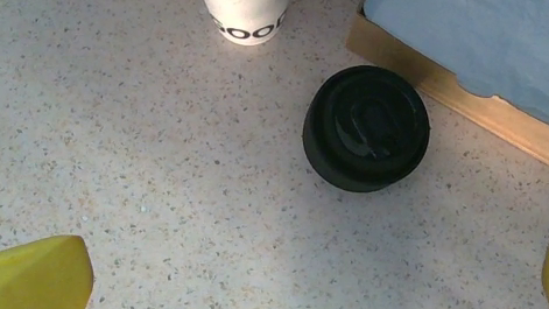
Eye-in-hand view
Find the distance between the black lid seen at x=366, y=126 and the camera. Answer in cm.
About 31.7 cm
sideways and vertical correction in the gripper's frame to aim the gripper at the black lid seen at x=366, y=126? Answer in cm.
Right: 3.7 cm, then down: 9.2 cm
